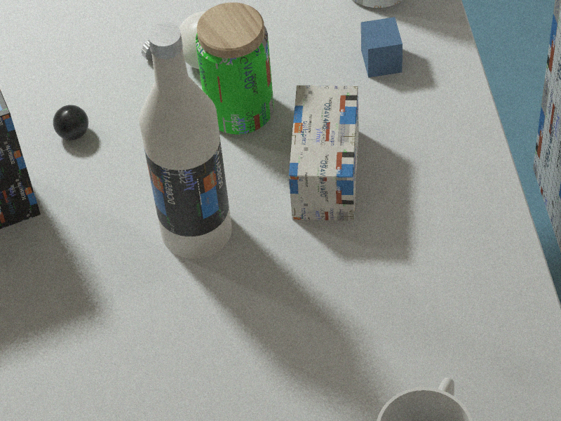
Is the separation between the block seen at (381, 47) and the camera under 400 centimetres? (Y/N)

Y.

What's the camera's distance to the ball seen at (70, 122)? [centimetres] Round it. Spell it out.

One hundred sixty-six centimetres.

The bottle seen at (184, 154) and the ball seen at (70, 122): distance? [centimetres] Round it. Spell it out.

Twenty-six centimetres.

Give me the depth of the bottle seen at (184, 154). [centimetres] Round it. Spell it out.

One hundred forty-four centimetres.

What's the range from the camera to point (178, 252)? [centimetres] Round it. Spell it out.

One hundred fifty-eight centimetres.

